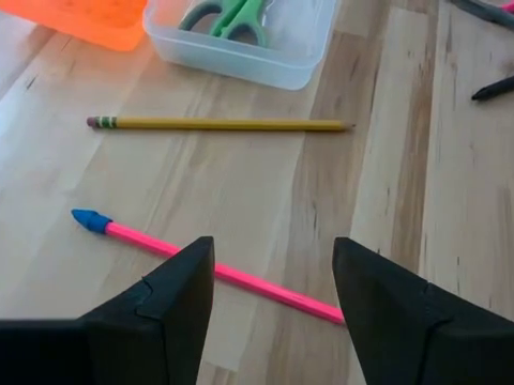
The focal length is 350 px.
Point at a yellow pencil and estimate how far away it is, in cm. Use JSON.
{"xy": [99, 122], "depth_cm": 24.4}
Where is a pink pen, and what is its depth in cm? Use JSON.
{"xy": [96, 222], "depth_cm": 20.6}
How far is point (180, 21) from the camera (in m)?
0.293
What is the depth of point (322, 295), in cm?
19.9
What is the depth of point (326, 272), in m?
0.205
